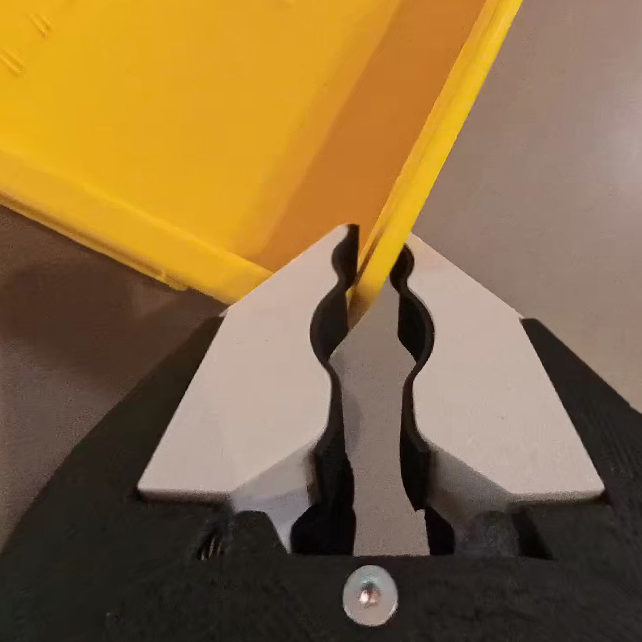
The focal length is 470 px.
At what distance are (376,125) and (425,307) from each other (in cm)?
14.4

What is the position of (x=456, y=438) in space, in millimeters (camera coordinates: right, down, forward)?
(21, 17, 72)

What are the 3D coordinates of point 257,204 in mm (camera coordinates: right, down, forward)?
(-27, -54, 211)

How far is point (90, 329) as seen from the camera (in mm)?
214

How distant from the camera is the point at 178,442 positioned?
7.7cm

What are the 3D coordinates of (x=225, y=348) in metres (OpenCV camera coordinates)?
(-0.017, 0.004, 0.093)

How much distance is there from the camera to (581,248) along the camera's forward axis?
20.5 cm

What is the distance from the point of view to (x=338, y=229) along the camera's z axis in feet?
0.41

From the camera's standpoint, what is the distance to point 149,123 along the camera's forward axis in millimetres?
216

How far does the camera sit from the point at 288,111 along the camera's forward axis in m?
0.21

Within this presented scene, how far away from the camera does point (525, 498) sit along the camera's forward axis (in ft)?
0.21

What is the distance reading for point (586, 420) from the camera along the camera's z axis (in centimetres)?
7.2

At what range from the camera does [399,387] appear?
204 mm
